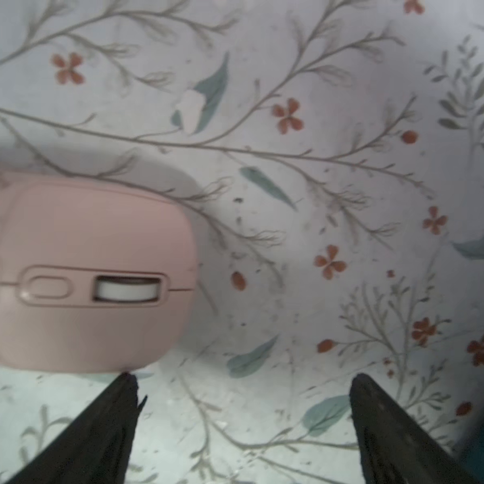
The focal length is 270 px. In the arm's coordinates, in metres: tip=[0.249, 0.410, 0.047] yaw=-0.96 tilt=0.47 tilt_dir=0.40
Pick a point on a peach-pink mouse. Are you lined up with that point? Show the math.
Peach-pink mouse: pixel (27, 268)
Spot straight below the gripper: (239, 360)
Offset right in the picture ≈ -0.065 m
Offset up in the picture ≈ 0.041 m
Picture right, in the arm's axes = (cos(yaw), sin(yaw)) = (cos(-0.96), sin(-0.96)) = (0.574, -0.819)
Picture up, in the arm's axes = (-sin(yaw), cos(yaw)) = (0.819, 0.574)
Move = offset right × picture right + offset up × picture up = -0.065 × (0.574, -0.819) + 0.041 × (0.819, 0.574) = (-0.004, 0.077) m
New position = tip + move = (0.249, 0.410) + (-0.004, 0.077) = (0.245, 0.487) m
Distance to move = √((-0.004)² + 0.077²) = 0.077 m
Lined up (within 0.02 m)? 0.077 ≥ 0.02, so no
